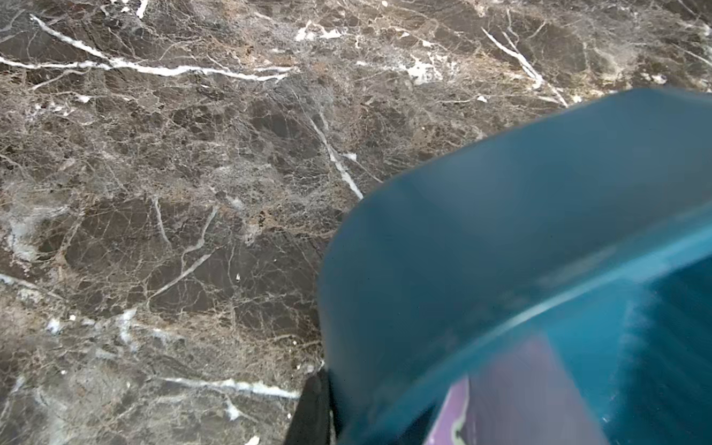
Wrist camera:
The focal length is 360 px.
Q1. Does the surface at (x=615, y=84) or the surface at (x=14, y=146) sit farther from the camera?
A1. The surface at (x=615, y=84).

Q2. Quick one: depth of the surface at (x=213, y=206)?
A2. 26.1 cm.

Q3. The surface at (x=370, y=58) and the surface at (x=111, y=113): which of them is farther from the lens?
A3. The surface at (x=370, y=58).

Q4. Along the viewing direction, how far away is the surface at (x=158, y=123)?
A4. 27.1 cm.

Q5. quick q: the surface at (x=190, y=53) under 20 cm from the cam? Answer yes or no.
A5. No.

Q6. how far is the surface at (x=213, y=206) from the surface at (x=190, y=53) in real life
A6. 13.7 cm.

